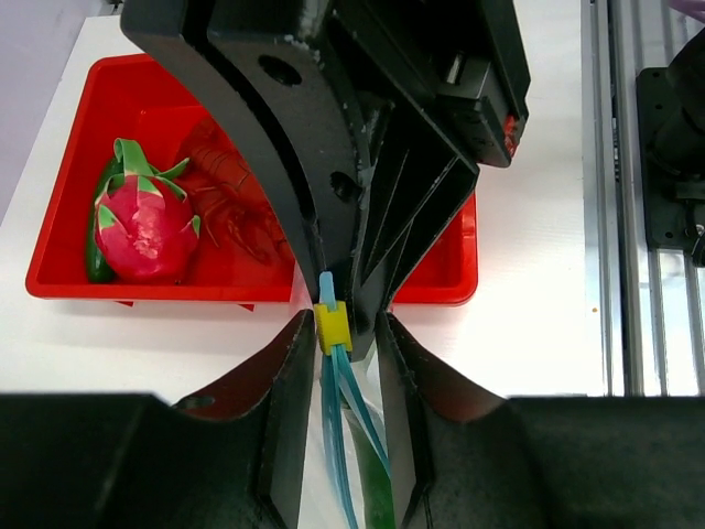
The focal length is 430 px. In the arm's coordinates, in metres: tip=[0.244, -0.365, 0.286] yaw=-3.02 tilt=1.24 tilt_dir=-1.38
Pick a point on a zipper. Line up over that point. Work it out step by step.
Zipper: at (328, 291)
Where the gripper would land: (348, 324)
Error right in the picture ≈ -0.002 m
Error up in the picture ≈ 0.004 m
Picture right, in the arm's axes = (cos(yaw), sin(yaw)) = (cos(-3.02), sin(-3.02)) = (-0.993, -0.121)
Picture up, in the arm's axes = (-sin(yaw), cos(yaw)) = (0.121, -0.993)
Move = error right × picture right + error up × picture up = -0.002 × (-0.993, -0.121) + 0.004 × (0.121, -0.993) = (0.002, -0.004) m
Target = tip + move = (0.244, -0.365) + (0.002, -0.004) = (0.246, -0.369) m
Length of the move = √(0.002² + (-0.004)²) = 0.004 m
Lined up to begin with (within 0.02 m)? 0.004 < 0.02, so yes
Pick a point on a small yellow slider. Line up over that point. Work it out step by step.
Small yellow slider: at (333, 327)
Where the gripper would land: (348, 324)
Error right in the picture ≈ 0.000 m
Error up in the picture ≈ -0.007 m
Picture right, in the arm's axes = (cos(yaw), sin(yaw)) = (cos(-3.02), sin(-3.02)) = (-0.993, -0.121)
Picture up, in the arm's axes = (-sin(yaw), cos(yaw)) = (0.121, -0.993)
Move = error right × picture right + error up × picture up = 0.000 × (-0.993, -0.121) + (-0.007) × (0.121, -0.993) = (-0.001, 0.007) m
Target = tip + move = (0.244, -0.365) + (-0.001, 0.007) = (0.243, -0.358) m
Length of the move = √((-0.001)² + 0.007²) = 0.007 m
Lined up to begin with (within 0.02 m)? 0.007 < 0.02, so yes
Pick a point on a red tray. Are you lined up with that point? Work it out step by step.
Red tray: at (66, 276)
Where the gripper would land: (348, 324)
Error right in the picture ≈ -0.348 m
Error up in the picture ≈ 0.115 m
Picture right, in the arm's axes = (cos(yaw), sin(yaw)) = (cos(-3.02), sin(-3.02)) = (-0.993, -0.121)
Picture up, in the arm's axes = (-sin(yaw), cos(yaw)) = (0.121, -0.993)
Move = error right × picture right + error up × picture up = -0.348 × (-0.993, -0.121) + 0.115 × (0.121, -0.993) = (0.359, -0.072) m
Target = tip + move = (0.244, -0.365) + (0.359, -0.072) = (0.603, -0.437) m
Length of the move = √(0.359² + (-0.072)²) = 0.366 m
Lined up (within 0.02 m)? 0.366 ≥ 0.02, so no
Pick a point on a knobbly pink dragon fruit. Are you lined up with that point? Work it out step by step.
Knobbly pink dragon fruit: at (143, 226)
Where the gripper would land: (348, 324)
Error right in the picture ≈ -0.235 m
Error up in the picture ≈ 0.145 m
Picture right, in the arm's axes = (cos(yaw), sin(yaw)) = (cos(-3.02), sin(-3.02)) = (-0.993, -0.121)
Picture up, in the arm's axes = (-sin(yaw), cos(yaw)) = (0.121, -0.993)
Move = error right × picture right + error up × picture up = -0.235 × (-0.993, -0.121) + 0.145 × (0.121, -0.993) = (0.251, -0.116) m
Target = tip + move = (0.244, -0.365) + (0.251, -0.116) = (0.495, -0.481) m
Length of the move = √(0.251² + (-0.116)²) = 0.277 m
Lined up (within 0.02 m)? 0.277 ≥ 0.02, so no
